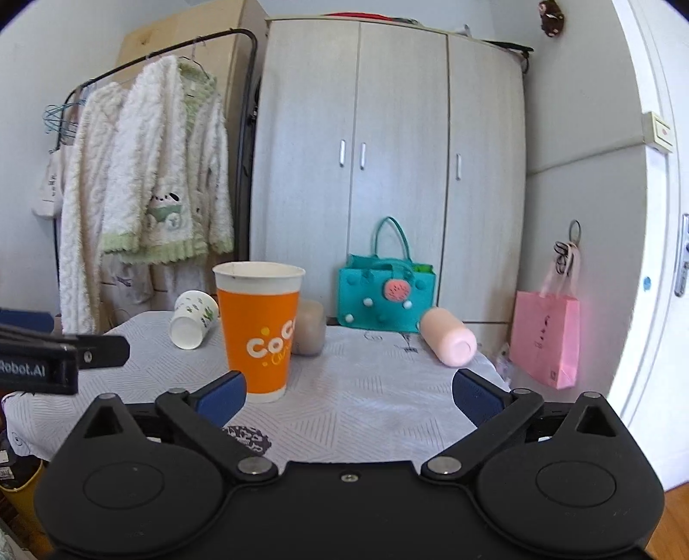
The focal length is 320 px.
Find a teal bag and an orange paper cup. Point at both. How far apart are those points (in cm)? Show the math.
Teal bag: pixel (381, 294), depth ~ 96.0 cm
Orange paper cup: pixel (257, 294), depth ~ 27.3 cm
Offset across the image ~ 18.4 cm
Depth offset = 96.0 - 27.3 = 68.7 cm
Distance = sqrt(offset across the image**2 + depth offset**2) = sqrt(18.4**2 + 68.7**2) = 71.1 cm
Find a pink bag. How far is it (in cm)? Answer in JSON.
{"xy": [544, 346], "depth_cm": 84.7}
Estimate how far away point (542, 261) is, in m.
1.029
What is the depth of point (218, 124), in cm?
91.9
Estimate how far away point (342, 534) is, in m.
0.040
